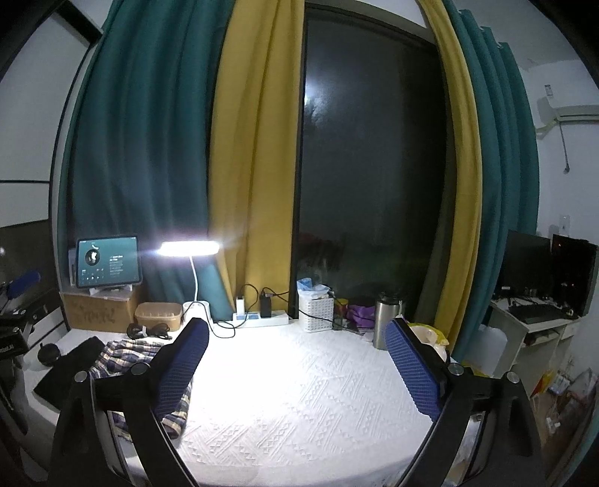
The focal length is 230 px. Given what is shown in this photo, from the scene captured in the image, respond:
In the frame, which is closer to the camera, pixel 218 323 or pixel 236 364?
pixel 236 364

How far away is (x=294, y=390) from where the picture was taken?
45.8cm

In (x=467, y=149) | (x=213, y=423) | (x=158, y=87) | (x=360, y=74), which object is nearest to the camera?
(x=213, y=423)

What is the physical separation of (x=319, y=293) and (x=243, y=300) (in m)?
0.263

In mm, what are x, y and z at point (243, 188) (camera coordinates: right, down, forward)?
(-163, -205, 665)

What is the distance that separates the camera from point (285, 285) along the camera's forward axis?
30.55 inches

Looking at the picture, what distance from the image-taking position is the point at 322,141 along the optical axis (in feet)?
2.455

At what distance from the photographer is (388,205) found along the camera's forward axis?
2.769ft

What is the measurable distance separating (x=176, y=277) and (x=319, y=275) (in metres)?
0.509

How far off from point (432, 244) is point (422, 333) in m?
0.449

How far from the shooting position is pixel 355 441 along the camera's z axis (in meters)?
0.310

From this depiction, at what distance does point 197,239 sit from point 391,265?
721 millimetres

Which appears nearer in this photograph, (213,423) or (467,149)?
(213,423)

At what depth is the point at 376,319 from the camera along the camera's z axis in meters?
0.604

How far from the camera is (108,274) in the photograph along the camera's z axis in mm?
546

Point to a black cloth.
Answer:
[67,366]

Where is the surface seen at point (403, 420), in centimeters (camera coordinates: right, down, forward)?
(21.4, 32.8, 34.0)

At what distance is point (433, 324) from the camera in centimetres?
82.3

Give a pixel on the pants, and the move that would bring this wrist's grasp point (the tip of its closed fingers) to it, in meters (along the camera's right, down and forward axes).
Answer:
(123, 355), offset (-0.406, 0.194, 0.260)
